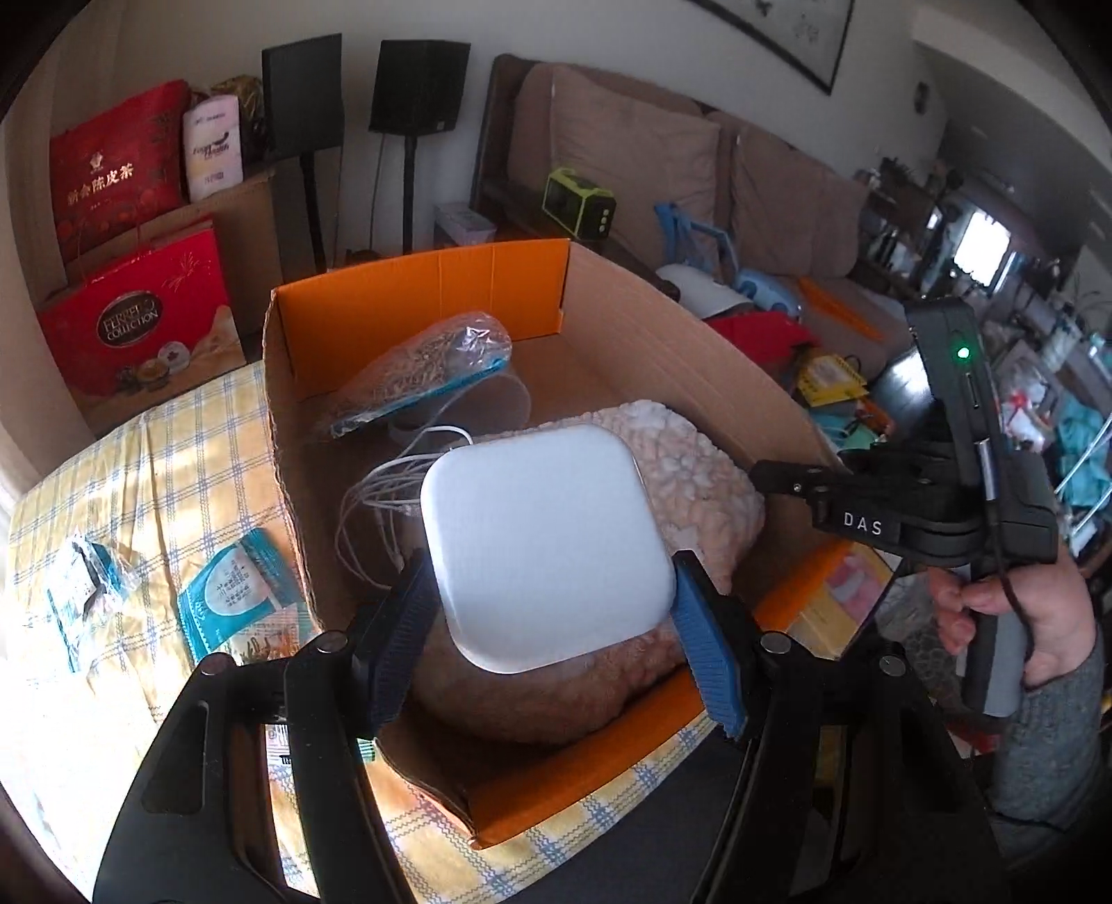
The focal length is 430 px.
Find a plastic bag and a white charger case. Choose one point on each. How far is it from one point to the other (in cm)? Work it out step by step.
Plastic bag: pixel (461, 350), depth ≈ 22.4 cm
White charger case: pixel (546, 547), depth ≈ 10.4 cm
Gap across the image ≈ 9.1 cm
Depth gap = 22.4 - 10.4 = 12.0 cm
Distance = √(gap across the image² + depth gap²) = √(9.1² + 12.0²) = 15.1 cm
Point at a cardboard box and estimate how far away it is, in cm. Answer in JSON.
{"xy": [596, 337], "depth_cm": 34.9}
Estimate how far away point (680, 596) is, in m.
0.10
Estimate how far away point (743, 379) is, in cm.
25.1
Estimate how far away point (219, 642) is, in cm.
14.4
